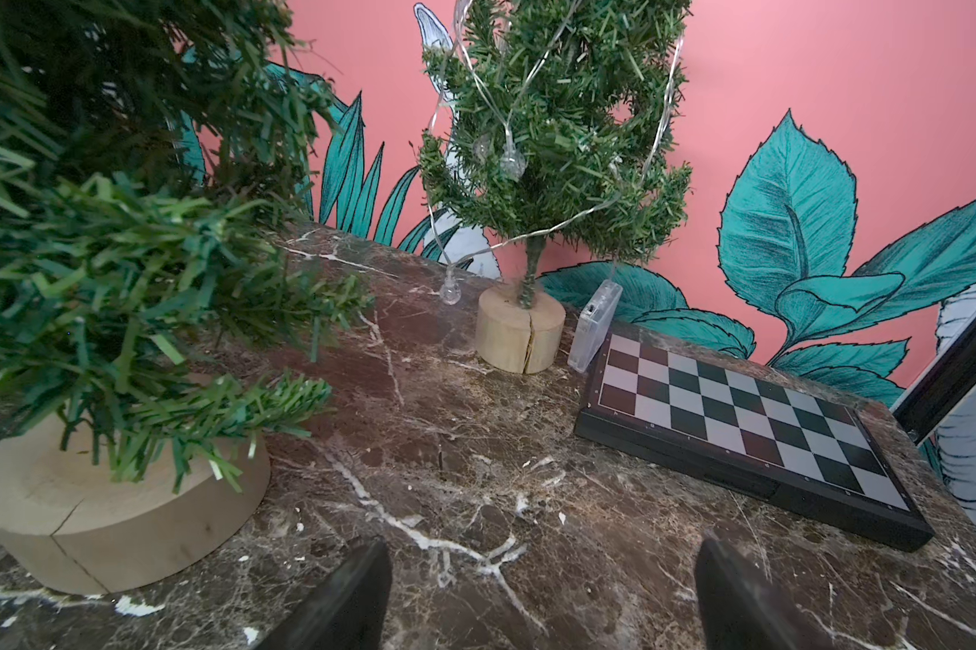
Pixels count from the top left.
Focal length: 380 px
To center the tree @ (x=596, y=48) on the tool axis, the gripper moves 3.7 centimeters right and 13.8 centimeters up.
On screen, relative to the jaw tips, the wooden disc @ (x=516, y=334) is higher.
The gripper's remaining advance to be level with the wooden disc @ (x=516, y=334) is 28.0 centimeters.
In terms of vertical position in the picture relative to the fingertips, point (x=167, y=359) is further up.
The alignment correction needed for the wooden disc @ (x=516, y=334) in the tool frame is 2.2 centimeters left and 7.2 centimeters down.
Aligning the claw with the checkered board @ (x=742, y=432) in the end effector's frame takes 18.2 centimeters right and 13.1 centimeters down.
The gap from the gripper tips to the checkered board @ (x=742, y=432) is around 31.0 centimeters.
